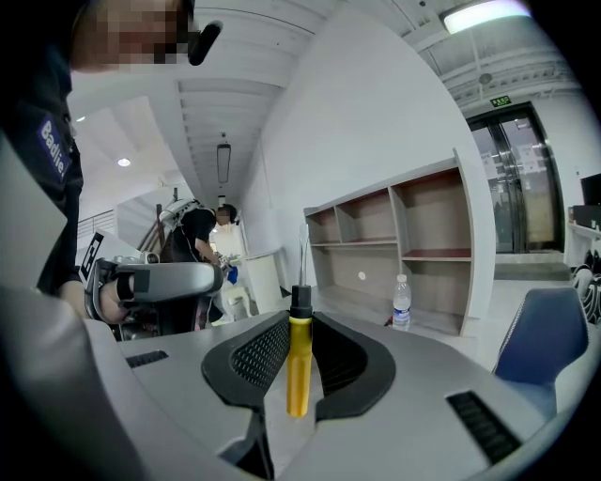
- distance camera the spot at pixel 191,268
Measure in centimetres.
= 9.6
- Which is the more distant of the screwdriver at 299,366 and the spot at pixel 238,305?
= spot at pixel 238,305
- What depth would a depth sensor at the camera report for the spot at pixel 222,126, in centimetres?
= 149.8
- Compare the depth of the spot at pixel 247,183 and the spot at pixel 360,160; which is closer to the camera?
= spot at pixel 360,160
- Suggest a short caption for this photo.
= Gripper holding a screwdriver near shelves
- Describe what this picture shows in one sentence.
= A wide-angle view from a gripper shows a yellow and black screwdriver between its dark fingers, in a white room with wooden shelving, a water bottle, a blue chair and people on the left.
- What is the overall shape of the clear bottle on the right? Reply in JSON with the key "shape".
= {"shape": "cylindrical"}
